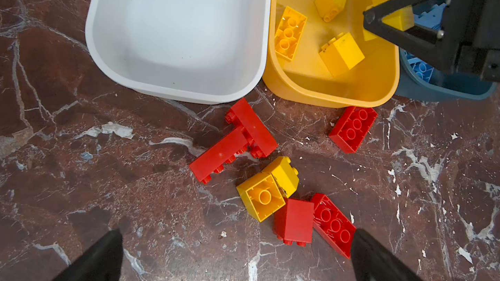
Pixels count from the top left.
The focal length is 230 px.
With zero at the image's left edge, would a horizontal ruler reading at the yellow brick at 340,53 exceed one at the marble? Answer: yes
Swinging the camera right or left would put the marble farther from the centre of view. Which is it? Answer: right
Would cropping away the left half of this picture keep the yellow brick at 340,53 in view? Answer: yes
